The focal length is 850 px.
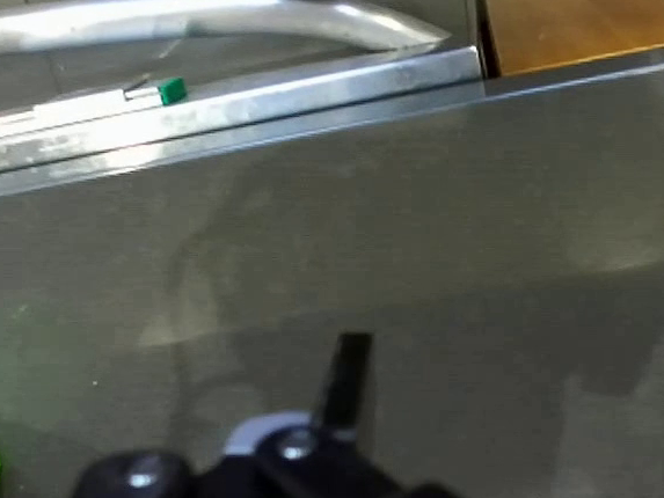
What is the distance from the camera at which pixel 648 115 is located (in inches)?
14.43

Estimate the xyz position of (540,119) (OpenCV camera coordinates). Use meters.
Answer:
(0.094, -0.058, 0.376)

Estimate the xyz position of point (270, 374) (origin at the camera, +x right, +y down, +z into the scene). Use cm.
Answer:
(-3.2, 6.7, 46.0)

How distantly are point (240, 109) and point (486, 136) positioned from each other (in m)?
0.120

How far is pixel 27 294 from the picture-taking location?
463 mm

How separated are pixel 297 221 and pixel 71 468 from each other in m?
0.213

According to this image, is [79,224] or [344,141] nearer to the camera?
[344,141]

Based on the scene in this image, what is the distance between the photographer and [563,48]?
1.414 ft

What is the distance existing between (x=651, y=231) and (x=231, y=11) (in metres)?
0.271

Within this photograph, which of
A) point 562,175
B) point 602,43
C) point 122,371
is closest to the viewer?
point 562,175

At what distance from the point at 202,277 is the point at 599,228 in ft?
0.654

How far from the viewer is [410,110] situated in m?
0.389

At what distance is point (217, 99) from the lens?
16.66 inches

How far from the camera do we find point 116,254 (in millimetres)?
445

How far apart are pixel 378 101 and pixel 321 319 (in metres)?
0.114

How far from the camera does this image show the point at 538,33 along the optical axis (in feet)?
1.597

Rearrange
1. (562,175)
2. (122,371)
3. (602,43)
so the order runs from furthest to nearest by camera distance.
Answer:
(122,371), (602,43), (562,175)

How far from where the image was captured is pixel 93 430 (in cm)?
49.5

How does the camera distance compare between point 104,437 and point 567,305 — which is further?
point 104,437

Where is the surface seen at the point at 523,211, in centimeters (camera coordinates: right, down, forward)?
(9.1, -1.8, 39.6)

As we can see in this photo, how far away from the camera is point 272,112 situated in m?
0.420

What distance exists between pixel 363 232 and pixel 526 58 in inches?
4.79

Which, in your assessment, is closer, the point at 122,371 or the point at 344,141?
the point at 344,141
